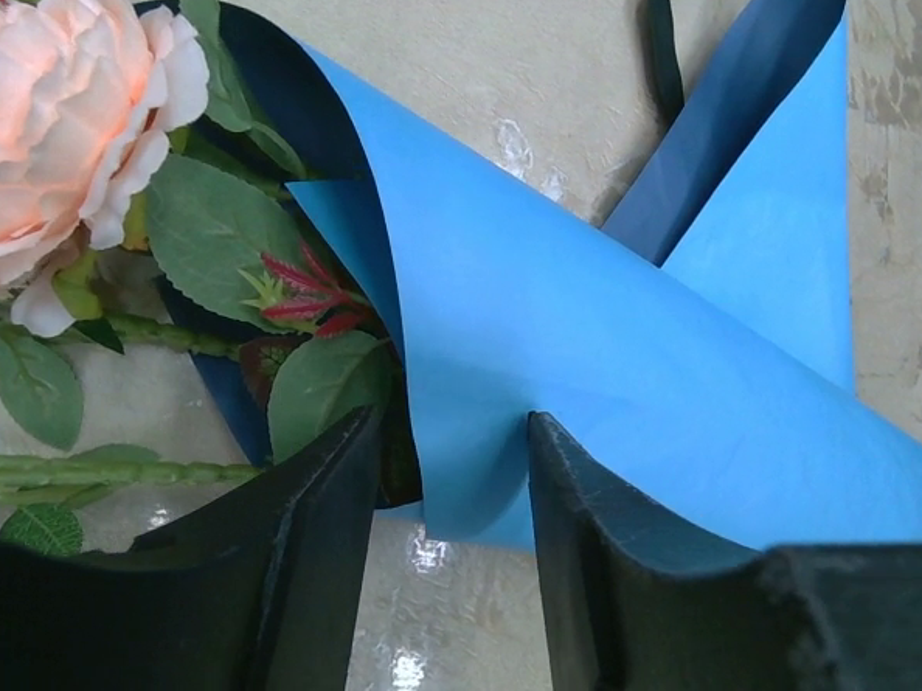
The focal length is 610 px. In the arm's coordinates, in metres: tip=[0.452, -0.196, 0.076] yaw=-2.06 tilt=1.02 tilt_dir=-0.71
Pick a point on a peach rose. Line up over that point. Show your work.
Peach rose: at (89, 81)
Spot straight below the gripper: (452, 423)
Offset right in the picture ~ -0.077 m
Offset up in the picture ~ 0.059 m
Picture right, in the arm's axes = (cos(yaw), sin(yaw)) = (cos(-2.06), sin(-2.06)) = (-0.470, -0.883)
Picture up, in the arm's axes = (-sin(yaw), cos(yaw)) = (0.883, -0.470)
Move = offset right * picture right + offset up * picture up = -0.077 * (-0.470, -0.883) + 0.059 * (0.883, -0.470) = (0.088, 0.040) m
New position = tip + move = (0.452, -0.196) + (0.088, 0.040) = (0.540, -0.156) m
Length of the move = sqrt(0.088**2 + 0.040**2) = 0.097 m
Lined up already (within 0.02 m)? 0.097 >= 0.02, so no
